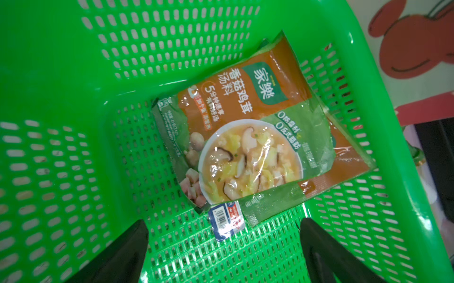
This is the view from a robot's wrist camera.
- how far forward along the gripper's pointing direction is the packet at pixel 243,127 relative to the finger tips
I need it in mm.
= 79
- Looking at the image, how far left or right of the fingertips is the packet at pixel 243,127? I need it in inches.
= right 0.7
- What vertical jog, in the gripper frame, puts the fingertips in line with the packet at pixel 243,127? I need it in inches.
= up 1.1
